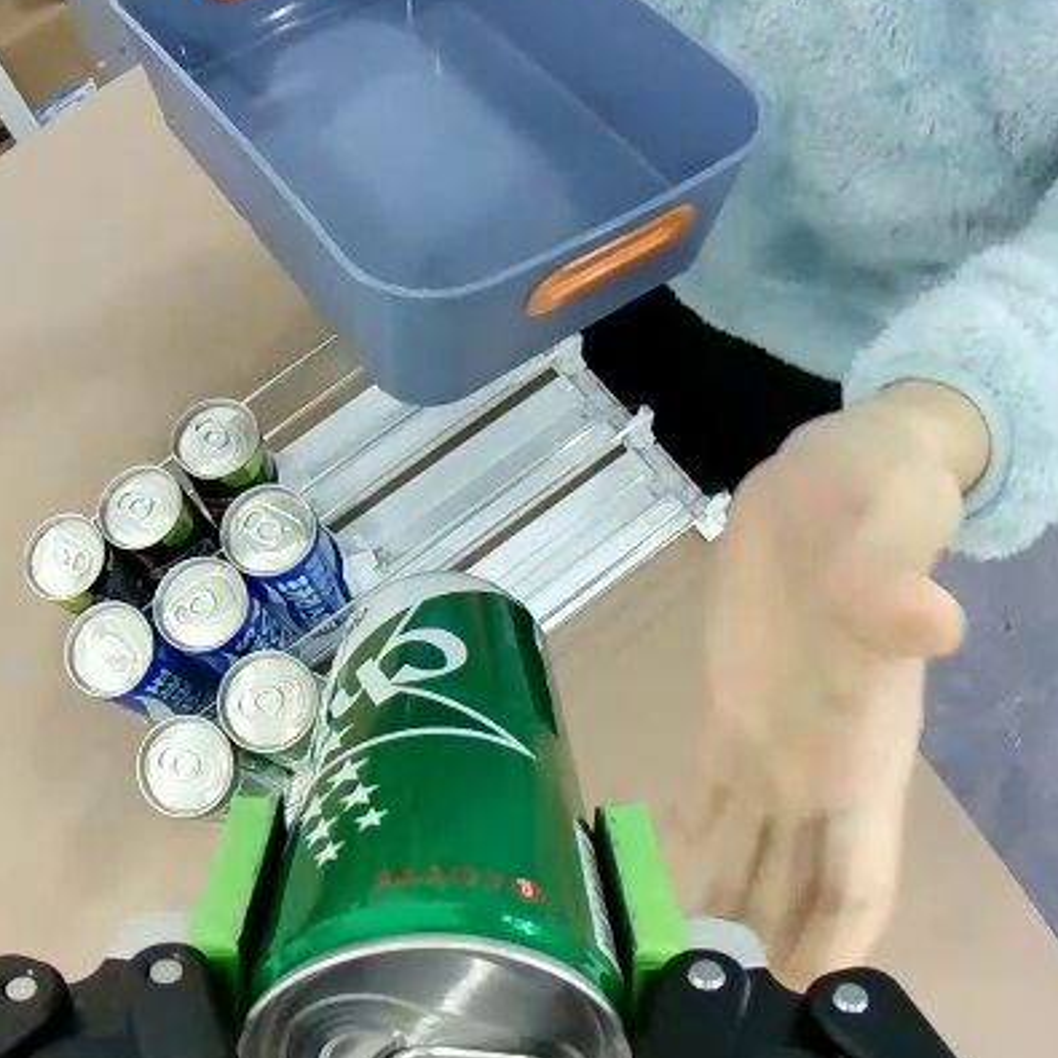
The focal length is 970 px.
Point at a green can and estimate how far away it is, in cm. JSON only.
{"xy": [437, 845], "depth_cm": 11.2}
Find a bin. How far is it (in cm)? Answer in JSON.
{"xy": [437, 121], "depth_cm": 45.3}
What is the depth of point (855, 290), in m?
0.508
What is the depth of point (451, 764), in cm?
13.0
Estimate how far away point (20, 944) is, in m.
0.593
